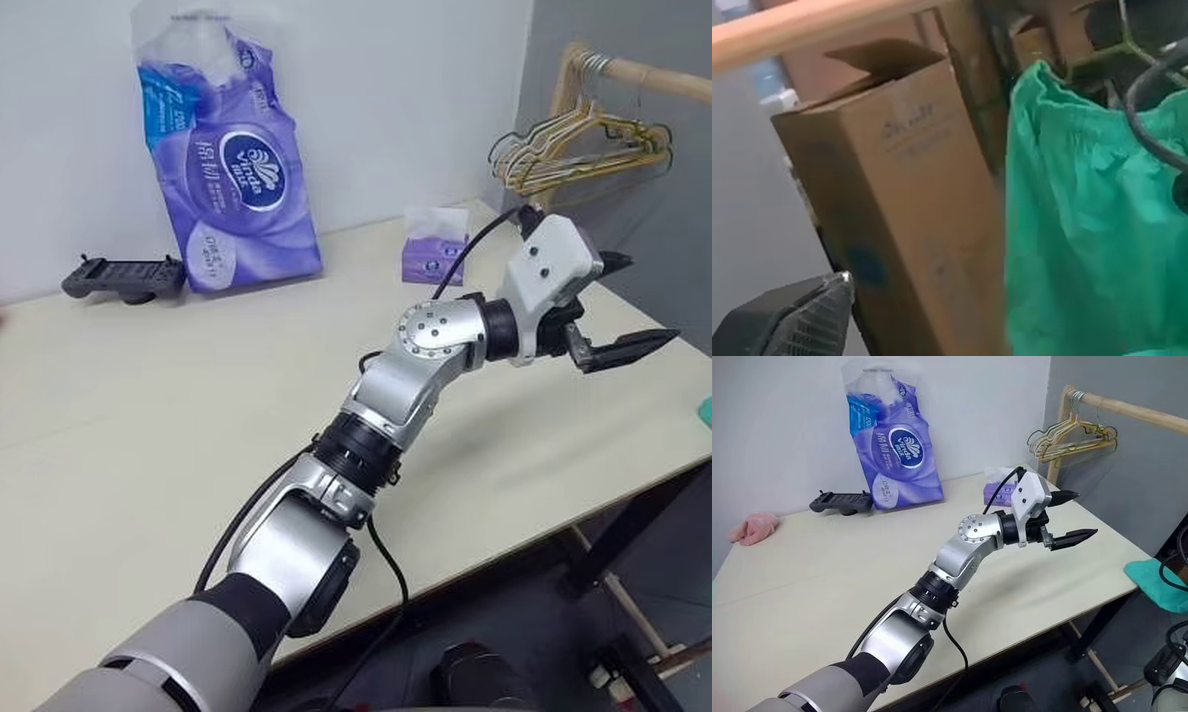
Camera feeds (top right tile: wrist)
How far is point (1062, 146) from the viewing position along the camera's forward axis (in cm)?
44.4

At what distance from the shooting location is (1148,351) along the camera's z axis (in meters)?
0.408

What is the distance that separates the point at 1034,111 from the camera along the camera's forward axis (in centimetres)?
45.5

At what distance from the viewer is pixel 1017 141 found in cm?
46.9

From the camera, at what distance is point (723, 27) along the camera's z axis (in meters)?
0.433

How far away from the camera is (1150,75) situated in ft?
1.070
